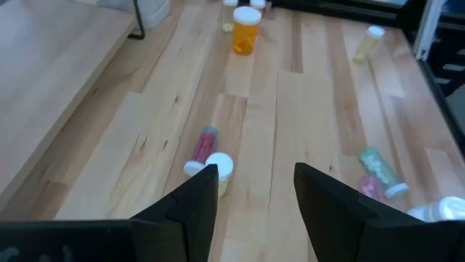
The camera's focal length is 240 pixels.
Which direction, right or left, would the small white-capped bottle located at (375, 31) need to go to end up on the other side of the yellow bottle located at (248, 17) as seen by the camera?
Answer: left
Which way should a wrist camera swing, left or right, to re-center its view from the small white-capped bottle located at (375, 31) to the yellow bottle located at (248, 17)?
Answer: left
